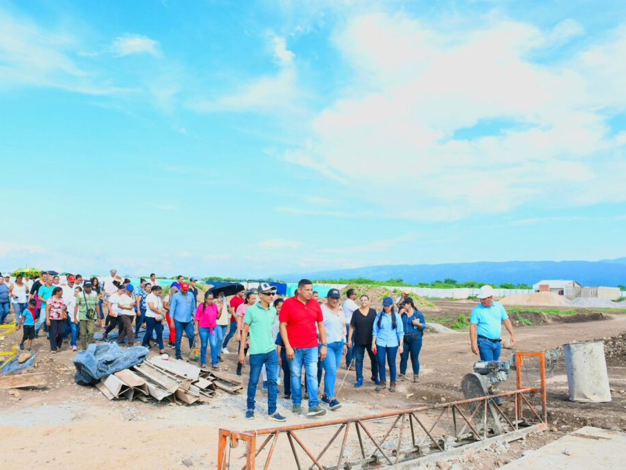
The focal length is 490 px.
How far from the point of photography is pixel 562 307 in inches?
1898

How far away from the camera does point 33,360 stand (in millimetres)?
10303

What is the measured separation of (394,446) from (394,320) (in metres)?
3.40

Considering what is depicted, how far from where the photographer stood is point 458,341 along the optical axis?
19264 mm

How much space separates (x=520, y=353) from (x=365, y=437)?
264 centimetres

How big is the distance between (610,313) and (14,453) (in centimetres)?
4475

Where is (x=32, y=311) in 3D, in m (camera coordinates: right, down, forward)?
(-6.96, 1.89, 12.10)

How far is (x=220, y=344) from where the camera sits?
37.9 feet

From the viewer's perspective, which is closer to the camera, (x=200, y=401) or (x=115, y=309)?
(x=200, y=401)

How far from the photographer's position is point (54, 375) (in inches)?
375

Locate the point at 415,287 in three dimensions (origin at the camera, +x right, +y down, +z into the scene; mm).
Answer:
(13194, 6813, 63556)

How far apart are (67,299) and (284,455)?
8.80 metres

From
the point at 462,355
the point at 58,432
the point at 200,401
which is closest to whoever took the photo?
the point at 58,432

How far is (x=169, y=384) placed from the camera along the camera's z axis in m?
8.47

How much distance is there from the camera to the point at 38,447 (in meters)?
6.37

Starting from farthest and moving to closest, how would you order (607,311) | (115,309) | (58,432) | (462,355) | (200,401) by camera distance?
(607,311)
(462,355)
(115,309)
(200,401)
(58,432)

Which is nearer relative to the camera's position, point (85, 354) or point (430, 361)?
point (85, 354)

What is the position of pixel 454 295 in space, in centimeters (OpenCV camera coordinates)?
(1770, 755, 6171)

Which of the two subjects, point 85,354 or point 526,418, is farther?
point 85,354

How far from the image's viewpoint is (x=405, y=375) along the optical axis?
1134 centimetres

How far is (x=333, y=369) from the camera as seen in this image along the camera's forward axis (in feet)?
27.0

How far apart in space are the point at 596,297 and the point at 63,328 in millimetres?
65230

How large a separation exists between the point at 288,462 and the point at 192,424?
2.13 meters
